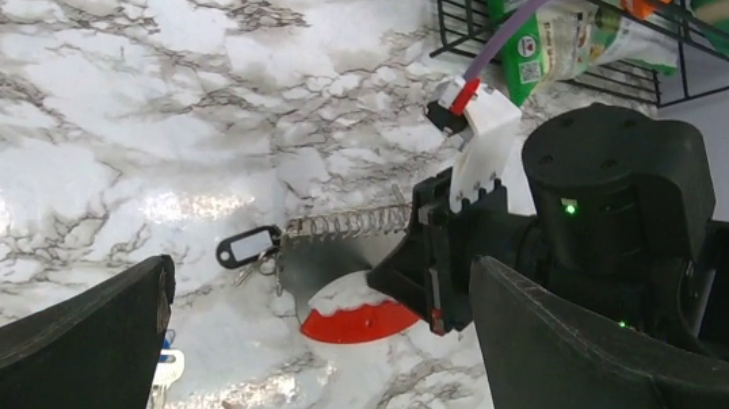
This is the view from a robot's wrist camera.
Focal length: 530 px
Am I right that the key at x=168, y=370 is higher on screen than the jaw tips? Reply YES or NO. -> NO.
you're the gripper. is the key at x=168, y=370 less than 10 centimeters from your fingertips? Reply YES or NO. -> NO.
